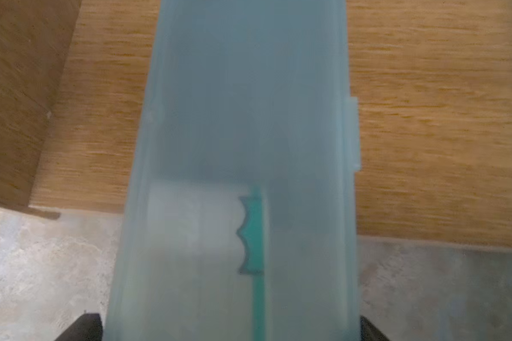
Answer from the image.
Where does the translucent round-ended teal case near (249, 70) lie vertically with respect to the gripper's line of approach, according to the wrist camera? A rough figure will do.
Up: 67 mm.
How much more must the gripper move forward for its fingers to be level with the translucent round-ended teal case near (249, 70)? A rough figure will do.
About 52 mm.
From the jaws, how far left or right is the translucent round-ended teal case near (249, 70)? A rough figure will do.
Right: 9 mm.
